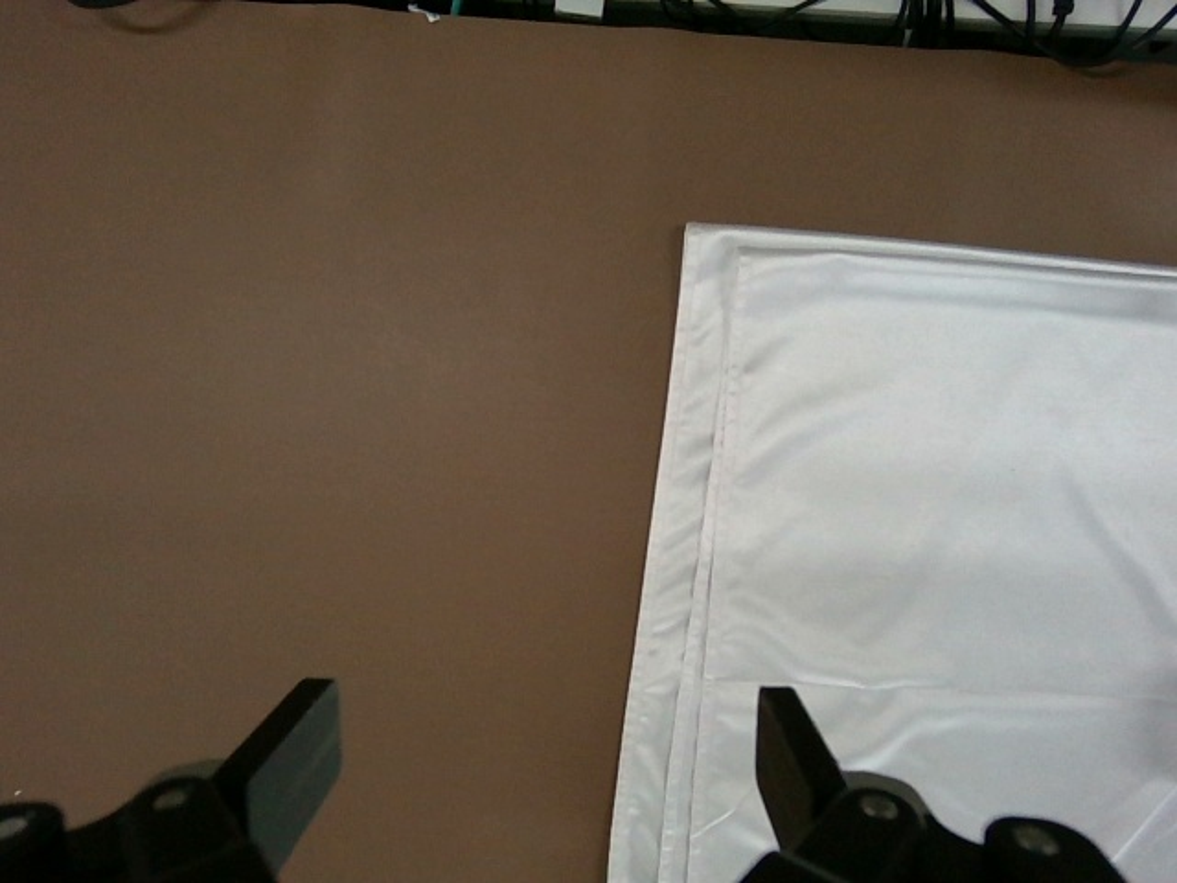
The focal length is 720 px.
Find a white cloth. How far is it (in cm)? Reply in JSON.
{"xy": [913, 528], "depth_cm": 58.2}
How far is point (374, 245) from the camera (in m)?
0.583
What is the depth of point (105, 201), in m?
0.586
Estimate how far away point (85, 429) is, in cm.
59.6
